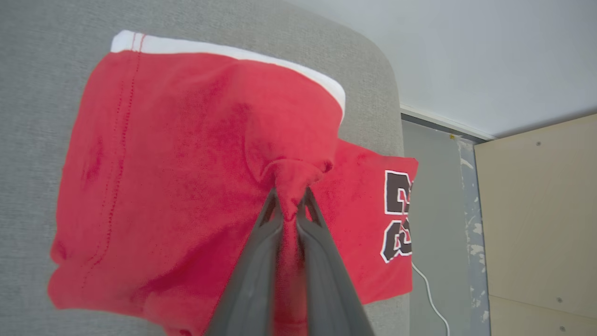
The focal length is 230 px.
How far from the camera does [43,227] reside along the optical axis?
0.141 metres

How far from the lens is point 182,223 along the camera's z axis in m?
0.152

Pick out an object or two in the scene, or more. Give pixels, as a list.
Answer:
- pale wood panel [538, 211]
- white cable [431, 299]

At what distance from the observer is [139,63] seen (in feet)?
0.623

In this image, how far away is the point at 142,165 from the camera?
0.519 feet

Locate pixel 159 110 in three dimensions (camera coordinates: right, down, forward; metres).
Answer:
(-0.103, -0.042, 0.172)

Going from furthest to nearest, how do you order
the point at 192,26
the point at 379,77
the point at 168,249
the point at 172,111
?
the point at 379,77 → the point at 192,26 → the point at 172,111 → the point at 168,249

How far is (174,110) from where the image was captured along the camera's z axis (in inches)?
6.90

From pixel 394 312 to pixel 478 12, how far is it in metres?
0.495

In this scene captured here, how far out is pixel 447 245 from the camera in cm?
75.0

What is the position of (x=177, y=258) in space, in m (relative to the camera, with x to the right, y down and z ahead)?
(-0.078, 0.058, 0.144)

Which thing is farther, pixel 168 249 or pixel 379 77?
pixel 379 77

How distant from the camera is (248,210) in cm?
15.3

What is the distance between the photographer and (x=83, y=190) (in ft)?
0.478

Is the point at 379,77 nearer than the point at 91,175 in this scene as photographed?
No

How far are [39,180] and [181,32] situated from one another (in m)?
0.164

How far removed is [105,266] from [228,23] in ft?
0.784

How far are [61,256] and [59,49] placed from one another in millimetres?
154
